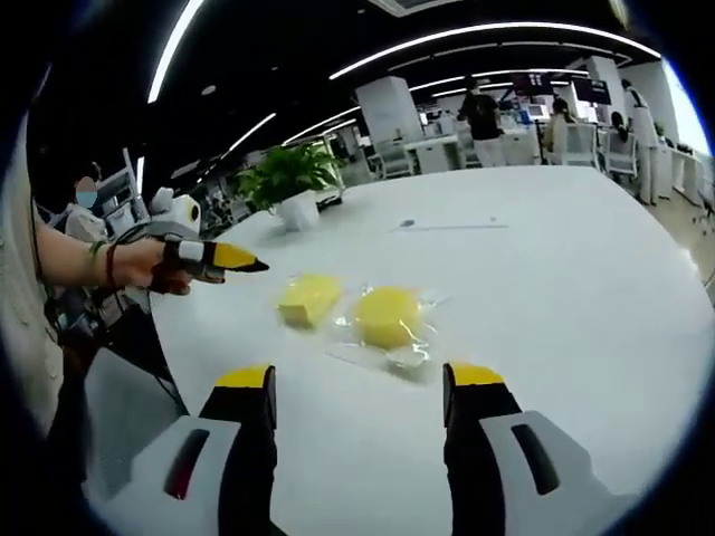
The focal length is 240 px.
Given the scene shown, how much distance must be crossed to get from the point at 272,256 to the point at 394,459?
2.214 ft

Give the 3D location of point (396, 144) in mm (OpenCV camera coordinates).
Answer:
(552, -1782, 3153)

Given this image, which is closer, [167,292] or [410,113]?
[167,292]

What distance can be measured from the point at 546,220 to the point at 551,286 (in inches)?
8.77

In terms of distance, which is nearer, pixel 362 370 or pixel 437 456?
pixel 437 456

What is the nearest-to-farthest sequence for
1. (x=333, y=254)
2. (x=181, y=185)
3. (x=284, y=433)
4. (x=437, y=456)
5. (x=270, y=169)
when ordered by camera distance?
(x=437, y=456)
(x=284, y=433)
(x=333, y=254)
(x=270, y=169)
(x=181, y=185)

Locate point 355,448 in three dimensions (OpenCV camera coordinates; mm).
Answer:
(-3, 170, 169)

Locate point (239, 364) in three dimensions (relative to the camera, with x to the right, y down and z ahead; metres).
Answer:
(-0.191, 0.160, 0.319)

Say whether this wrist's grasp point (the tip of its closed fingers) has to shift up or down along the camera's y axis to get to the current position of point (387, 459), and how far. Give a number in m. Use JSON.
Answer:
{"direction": "down", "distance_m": 0.114}

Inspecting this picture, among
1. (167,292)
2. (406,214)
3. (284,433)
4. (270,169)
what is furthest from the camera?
(270,169)

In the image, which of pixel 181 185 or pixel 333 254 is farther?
pixel 181 185

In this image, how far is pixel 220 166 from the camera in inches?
201.83

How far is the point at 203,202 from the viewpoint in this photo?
5024mm

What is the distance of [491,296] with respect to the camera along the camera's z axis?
0.914 ft

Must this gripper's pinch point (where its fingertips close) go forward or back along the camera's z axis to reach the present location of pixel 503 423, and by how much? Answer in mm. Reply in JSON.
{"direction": "back", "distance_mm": 78}

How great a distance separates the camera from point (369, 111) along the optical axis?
4.835m

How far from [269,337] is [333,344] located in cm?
12.7

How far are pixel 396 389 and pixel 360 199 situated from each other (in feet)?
2.842

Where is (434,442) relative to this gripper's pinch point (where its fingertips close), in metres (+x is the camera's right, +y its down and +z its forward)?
(0.053, 0.098, 0.025)

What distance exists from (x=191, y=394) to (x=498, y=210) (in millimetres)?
736

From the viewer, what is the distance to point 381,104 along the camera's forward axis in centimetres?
464.3

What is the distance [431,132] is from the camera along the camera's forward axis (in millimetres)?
4808

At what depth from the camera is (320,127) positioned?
17.287 feet

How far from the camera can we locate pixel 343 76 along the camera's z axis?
423.1 cm

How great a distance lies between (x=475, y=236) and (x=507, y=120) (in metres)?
5.273

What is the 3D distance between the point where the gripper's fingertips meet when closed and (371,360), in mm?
147

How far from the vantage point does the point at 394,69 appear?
4.183 meters
